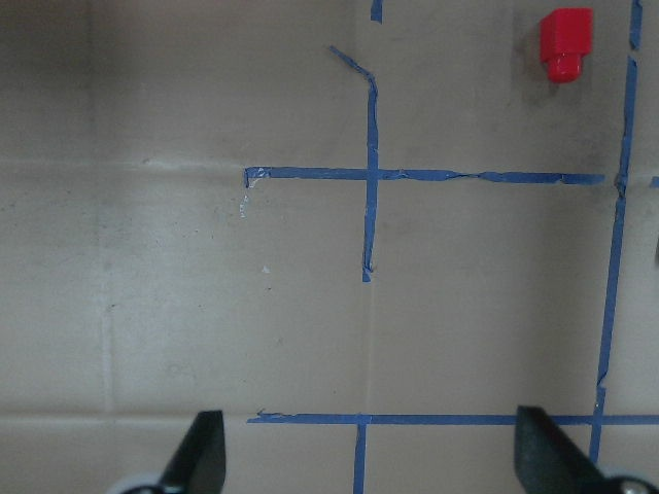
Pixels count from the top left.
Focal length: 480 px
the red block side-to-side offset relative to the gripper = 0.186 meters right
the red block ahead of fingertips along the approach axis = 0.267 meters
